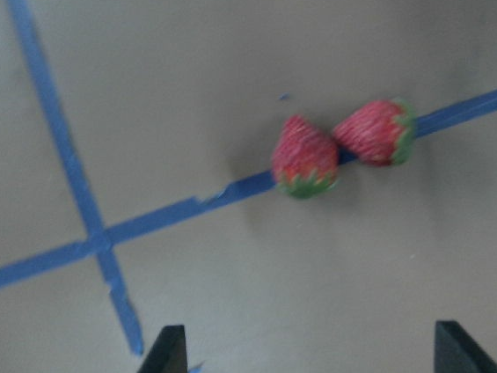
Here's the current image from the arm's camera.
Q1. What's the straight-line gap from fingertip to the strawberry at (305,153)?
(1) 3.9 centimeters (2) 7.4 centimeters (3) 26.6 centimeters (4) 14.1 centimeters
A1. (2)

